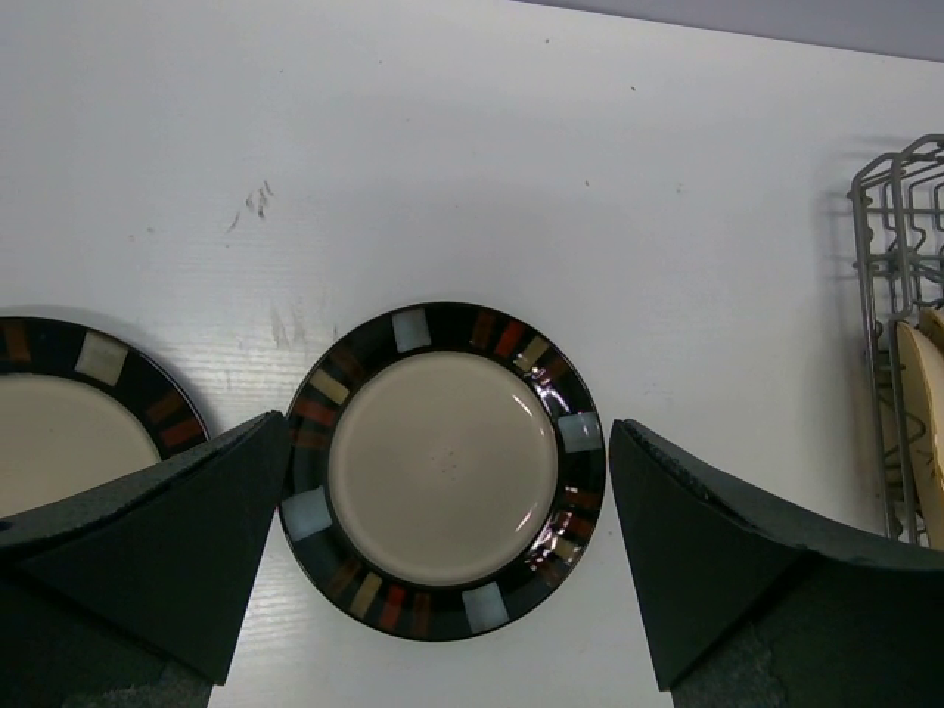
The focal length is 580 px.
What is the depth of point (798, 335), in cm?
48.6
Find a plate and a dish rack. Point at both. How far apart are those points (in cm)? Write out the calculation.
Plate: at (447, 478), depth ~ 39.9 cm
Dish rack: at (896, 195), depth ~ 42.1 cm
Difference across the image ~ 38.8 cm
Depth difference = 42.1 - 39.9 = 2.2 cm
Distance = sqrt(difference across the image**2 + depth difference**2) = sqrt(38.8**2 + 2.2**2) = 38.9 cm
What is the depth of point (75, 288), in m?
0.364
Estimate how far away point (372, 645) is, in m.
0.386
